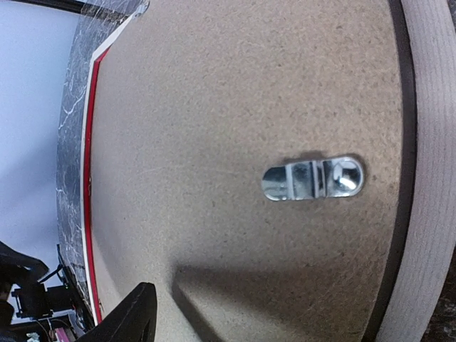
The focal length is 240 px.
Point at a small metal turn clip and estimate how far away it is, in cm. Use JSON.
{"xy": [336, 177], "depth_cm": 5.8}
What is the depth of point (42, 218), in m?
0.573
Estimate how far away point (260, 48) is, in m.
0.079
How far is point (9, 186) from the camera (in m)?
0.492
